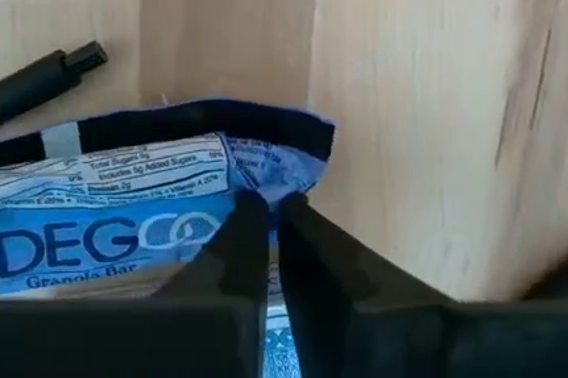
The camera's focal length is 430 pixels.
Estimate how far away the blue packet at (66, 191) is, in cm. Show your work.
Actual size ~ 3.8 cm
Edge pixels: (53, 128), (85, 280)
Size in the image = sqrt((85 - 53)**2 + (280 - 128)**2) = 155 px
Distance = focal length * actual size / size in the image = 430 * 3.8 / 155 = 10.5 cm
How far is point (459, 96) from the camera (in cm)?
11.3
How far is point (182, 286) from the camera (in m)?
0.06
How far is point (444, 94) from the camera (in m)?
0.11
